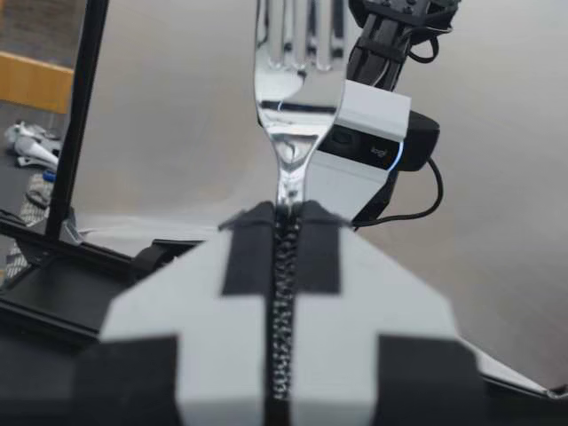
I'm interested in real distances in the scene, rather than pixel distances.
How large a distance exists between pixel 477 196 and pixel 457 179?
0.129 feet

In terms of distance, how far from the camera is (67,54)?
4449mm

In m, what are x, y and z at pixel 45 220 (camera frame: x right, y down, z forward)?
(-0.320, -0.001, 0.770)

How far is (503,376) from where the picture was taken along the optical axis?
2.681ft

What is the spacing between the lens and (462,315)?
0.894 m

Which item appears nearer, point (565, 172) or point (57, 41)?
point (565, 172)

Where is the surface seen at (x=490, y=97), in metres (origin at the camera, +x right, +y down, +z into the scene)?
(0.280, -0.166, 0.755)

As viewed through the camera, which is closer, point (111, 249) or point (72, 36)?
point (111, 249)

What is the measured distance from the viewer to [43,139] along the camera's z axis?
2.740 metres

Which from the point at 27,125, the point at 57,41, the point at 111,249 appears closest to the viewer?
the point at 111,249

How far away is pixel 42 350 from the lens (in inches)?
23.13

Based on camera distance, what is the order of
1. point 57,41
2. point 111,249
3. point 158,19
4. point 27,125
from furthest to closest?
point 57,41, point 27,125, point 111,249, point 158,19

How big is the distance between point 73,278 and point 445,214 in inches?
21.12

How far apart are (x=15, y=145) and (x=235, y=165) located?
217.9 centimetres

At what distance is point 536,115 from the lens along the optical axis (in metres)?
0.749

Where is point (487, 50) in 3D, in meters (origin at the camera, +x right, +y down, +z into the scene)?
(0.269, -0.223, 0.734)

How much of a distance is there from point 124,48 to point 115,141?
0.126 m

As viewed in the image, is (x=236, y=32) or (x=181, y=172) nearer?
(x=236, y=32)

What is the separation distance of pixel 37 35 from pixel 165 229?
13.690ft

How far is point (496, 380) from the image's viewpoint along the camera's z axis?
30.83 inches

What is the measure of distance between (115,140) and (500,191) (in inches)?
21.31

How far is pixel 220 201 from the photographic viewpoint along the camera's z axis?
867 mm

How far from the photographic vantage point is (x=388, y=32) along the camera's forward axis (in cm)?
42.6
